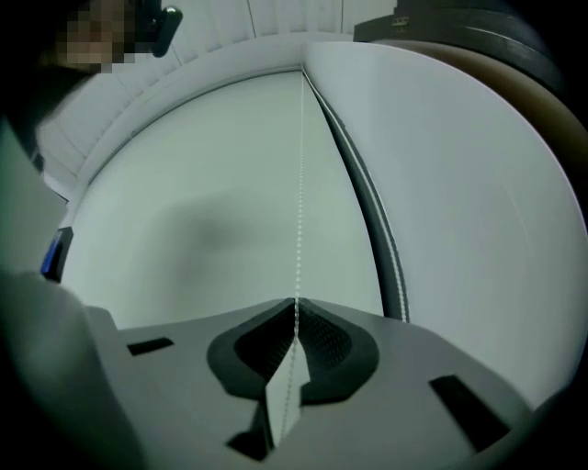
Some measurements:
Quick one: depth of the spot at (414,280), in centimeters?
Depth: 16.5 cm.
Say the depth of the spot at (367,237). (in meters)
Maybe 0.254 m.
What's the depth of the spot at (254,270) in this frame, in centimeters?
24.0 cm, roughly.
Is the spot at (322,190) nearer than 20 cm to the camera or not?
no
